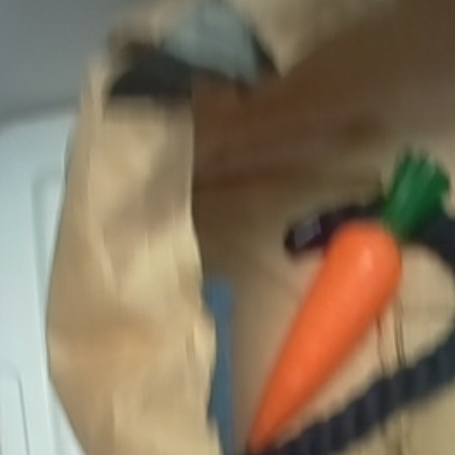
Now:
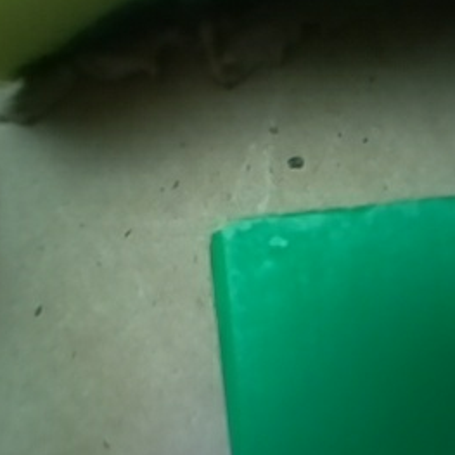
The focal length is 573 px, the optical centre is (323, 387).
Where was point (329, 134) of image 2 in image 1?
out of view
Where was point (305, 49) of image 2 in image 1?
out of view
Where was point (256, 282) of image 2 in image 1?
out of view
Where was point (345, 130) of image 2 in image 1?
out of view
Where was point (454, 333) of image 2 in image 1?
out of view
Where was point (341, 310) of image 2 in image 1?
out of view
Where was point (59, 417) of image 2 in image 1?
out of view
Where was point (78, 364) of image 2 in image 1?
out of view
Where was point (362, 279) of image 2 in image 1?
out of view
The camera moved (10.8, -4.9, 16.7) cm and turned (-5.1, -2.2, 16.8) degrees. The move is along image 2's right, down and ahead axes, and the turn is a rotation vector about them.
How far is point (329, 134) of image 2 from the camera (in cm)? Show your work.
Same point in image 1: out of view, so can't triangulate
Depth by eye ~ 6.1 cm
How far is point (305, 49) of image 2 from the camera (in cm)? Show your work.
Same point in image 1: out of view, so can't triangulate
Depth by eye ~ 6.0 cm
